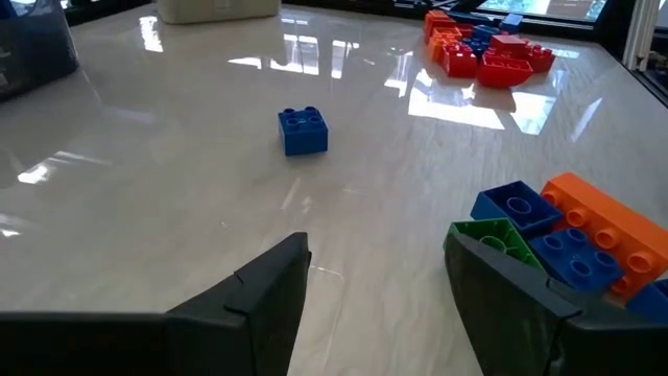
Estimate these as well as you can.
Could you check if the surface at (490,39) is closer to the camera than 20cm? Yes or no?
no
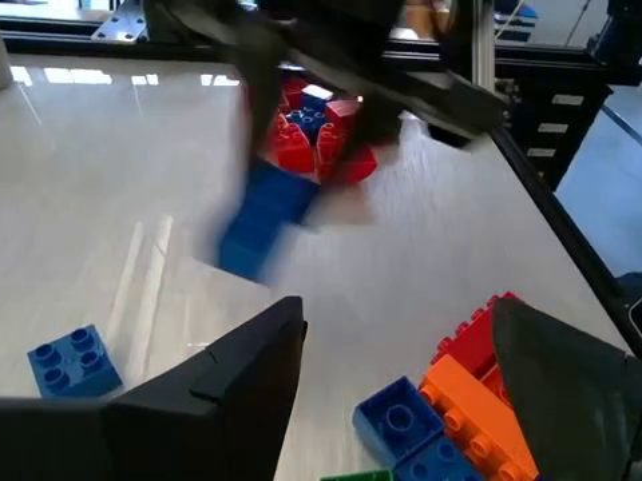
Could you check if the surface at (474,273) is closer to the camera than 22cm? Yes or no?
no
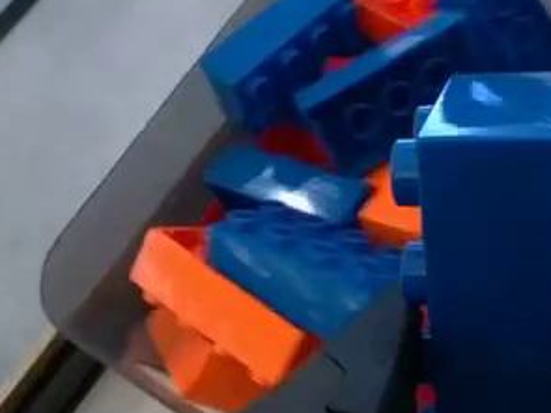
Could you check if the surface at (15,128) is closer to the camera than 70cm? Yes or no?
no
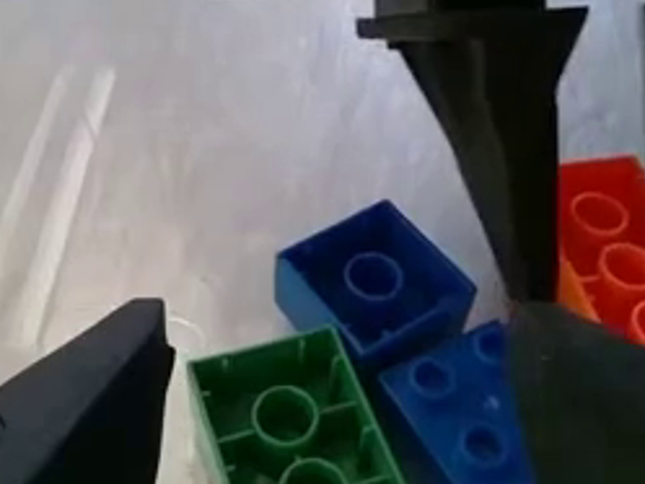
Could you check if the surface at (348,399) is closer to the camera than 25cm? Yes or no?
yes
